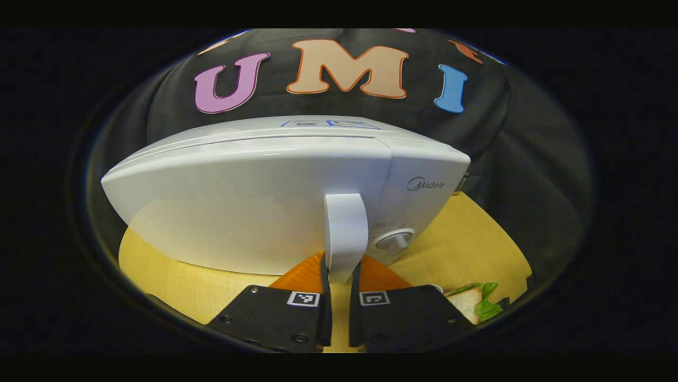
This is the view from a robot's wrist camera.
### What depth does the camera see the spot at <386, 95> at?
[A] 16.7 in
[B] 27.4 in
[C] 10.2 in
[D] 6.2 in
[A] 16.7 in

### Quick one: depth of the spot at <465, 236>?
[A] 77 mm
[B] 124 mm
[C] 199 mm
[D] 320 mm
[D] 320 mm

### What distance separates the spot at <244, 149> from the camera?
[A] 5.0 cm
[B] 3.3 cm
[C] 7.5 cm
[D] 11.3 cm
[C] 7.5 cm

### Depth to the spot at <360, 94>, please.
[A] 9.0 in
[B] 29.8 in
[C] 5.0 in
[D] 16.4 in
[D] 16.4 in

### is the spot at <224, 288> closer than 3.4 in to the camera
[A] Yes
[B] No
[B] No

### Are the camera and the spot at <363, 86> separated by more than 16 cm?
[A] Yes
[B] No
[A] Yes

